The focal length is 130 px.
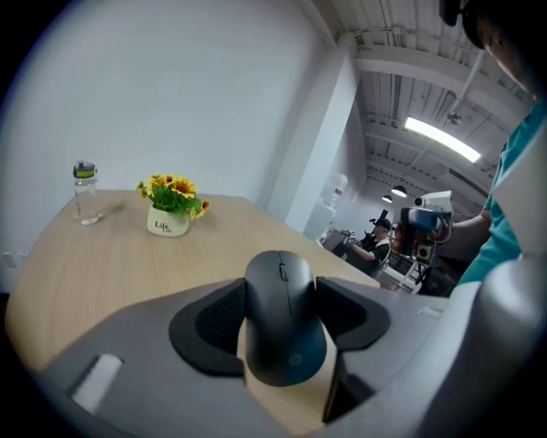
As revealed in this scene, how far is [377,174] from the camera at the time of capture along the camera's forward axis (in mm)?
3970

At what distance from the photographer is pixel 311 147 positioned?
3.154ft

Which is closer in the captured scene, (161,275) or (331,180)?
(161,275)

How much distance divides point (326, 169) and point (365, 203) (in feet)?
13.50

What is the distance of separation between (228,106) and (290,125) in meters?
0.57

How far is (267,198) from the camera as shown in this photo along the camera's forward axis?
3.954 ft

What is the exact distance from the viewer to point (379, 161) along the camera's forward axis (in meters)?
3.24

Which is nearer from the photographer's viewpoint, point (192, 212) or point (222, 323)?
point (222, 323)

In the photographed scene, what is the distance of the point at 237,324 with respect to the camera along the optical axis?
3.44 inches

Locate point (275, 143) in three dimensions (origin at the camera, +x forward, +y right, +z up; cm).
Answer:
(95.9, -0.1, 60.6)

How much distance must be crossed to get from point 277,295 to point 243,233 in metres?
0.41

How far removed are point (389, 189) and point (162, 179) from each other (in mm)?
5687

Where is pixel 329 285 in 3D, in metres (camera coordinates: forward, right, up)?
(0.093, 0.043, -0.054)

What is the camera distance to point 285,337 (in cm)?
7.9

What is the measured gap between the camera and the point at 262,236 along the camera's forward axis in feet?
1.70

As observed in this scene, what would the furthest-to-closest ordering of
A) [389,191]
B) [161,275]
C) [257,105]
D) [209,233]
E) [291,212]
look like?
[389,191] > [291,212] > [257,105] > [209,233] > [161,275]

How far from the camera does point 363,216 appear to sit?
4339 mm

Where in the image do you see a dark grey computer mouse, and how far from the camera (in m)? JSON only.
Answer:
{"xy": [285, 316], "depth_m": 0.088}
